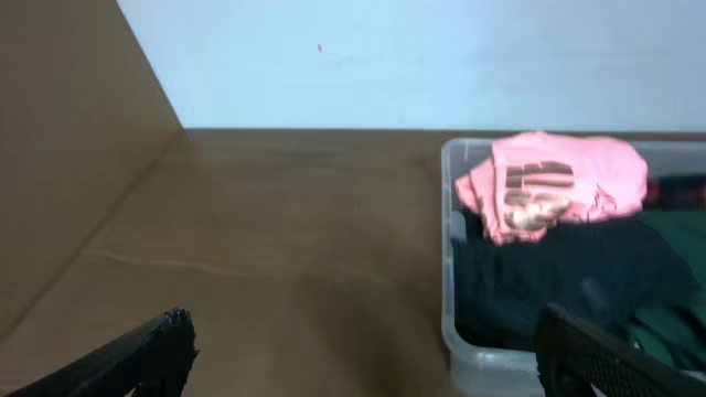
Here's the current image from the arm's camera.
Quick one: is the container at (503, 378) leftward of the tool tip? no
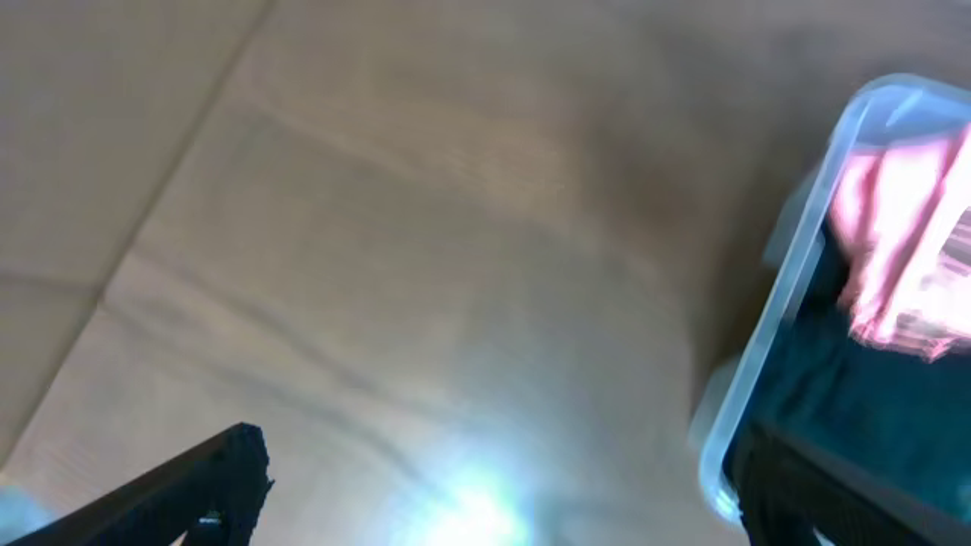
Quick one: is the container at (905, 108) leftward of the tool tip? no
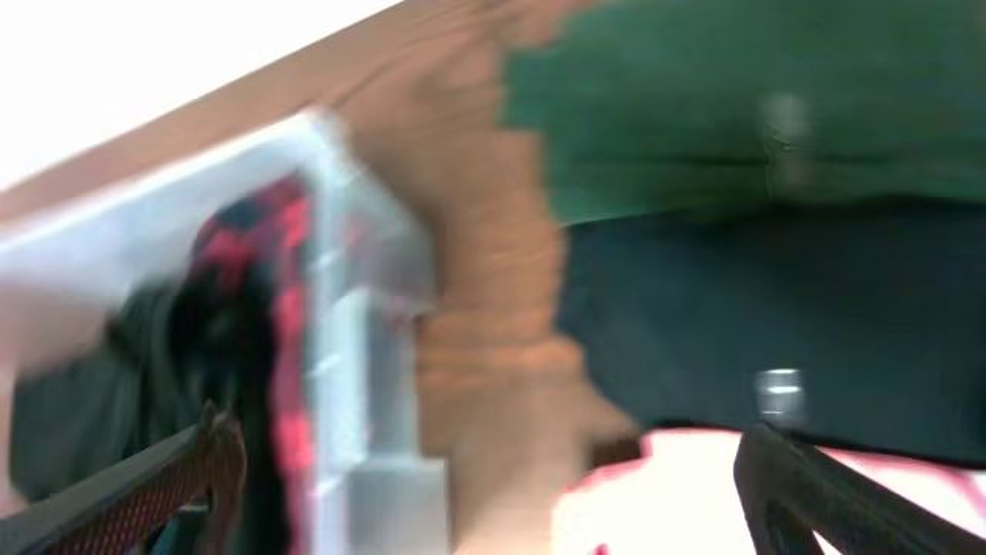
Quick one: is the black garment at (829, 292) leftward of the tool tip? no
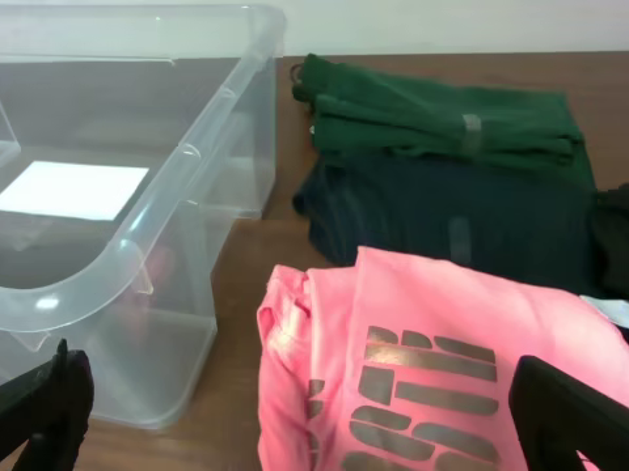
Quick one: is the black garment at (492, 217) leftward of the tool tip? no
